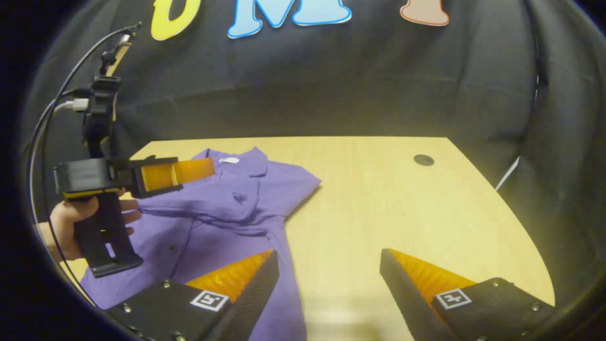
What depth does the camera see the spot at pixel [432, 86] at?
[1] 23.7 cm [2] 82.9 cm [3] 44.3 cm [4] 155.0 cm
3
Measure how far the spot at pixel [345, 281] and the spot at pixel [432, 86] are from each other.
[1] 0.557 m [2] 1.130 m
1
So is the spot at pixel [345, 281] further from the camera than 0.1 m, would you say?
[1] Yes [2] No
1
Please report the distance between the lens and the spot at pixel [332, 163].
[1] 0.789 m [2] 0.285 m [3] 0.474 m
3
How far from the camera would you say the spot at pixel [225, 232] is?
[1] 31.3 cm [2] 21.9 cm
1
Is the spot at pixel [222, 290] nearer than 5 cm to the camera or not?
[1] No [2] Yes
1
